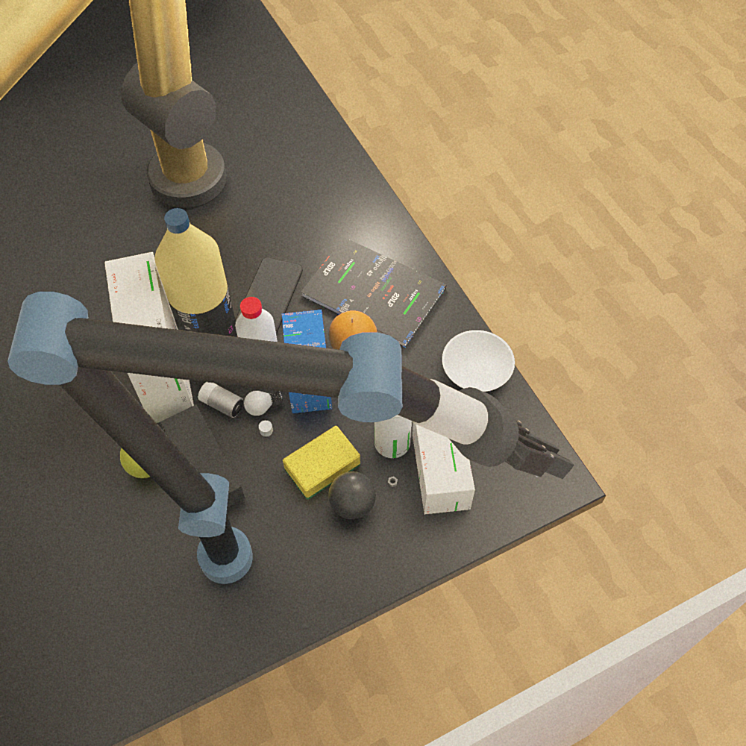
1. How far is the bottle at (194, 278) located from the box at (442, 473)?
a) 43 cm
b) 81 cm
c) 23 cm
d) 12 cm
a
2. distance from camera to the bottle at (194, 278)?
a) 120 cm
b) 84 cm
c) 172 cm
a
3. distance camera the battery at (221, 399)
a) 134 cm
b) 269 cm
a
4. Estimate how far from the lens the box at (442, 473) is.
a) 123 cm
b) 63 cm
a
